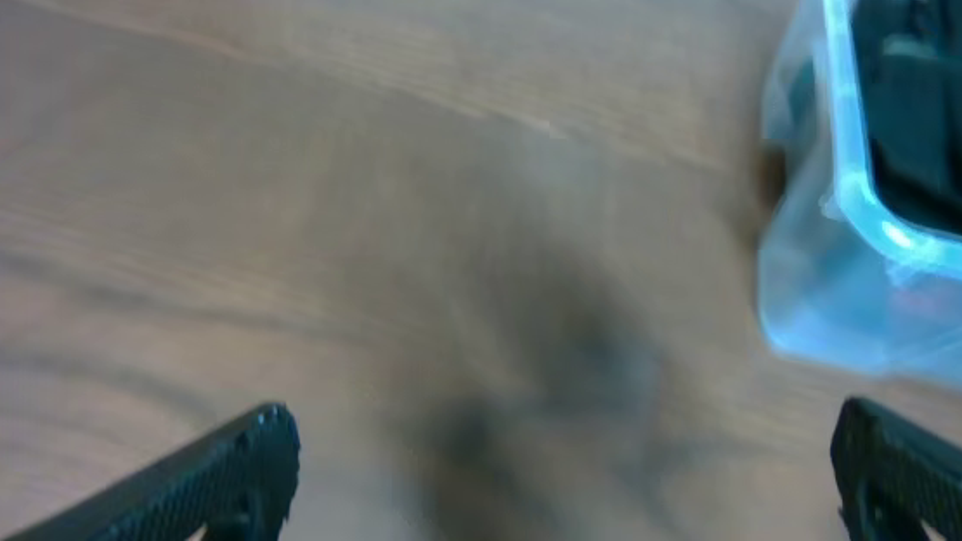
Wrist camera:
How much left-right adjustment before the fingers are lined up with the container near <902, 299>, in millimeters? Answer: Right 158 millimeters
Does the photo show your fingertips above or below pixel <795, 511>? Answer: Above
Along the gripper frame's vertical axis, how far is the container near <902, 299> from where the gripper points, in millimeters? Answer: Down 66 millimeters
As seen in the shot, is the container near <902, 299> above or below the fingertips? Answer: Above
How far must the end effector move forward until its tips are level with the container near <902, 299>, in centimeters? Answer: 14.2 centimeters
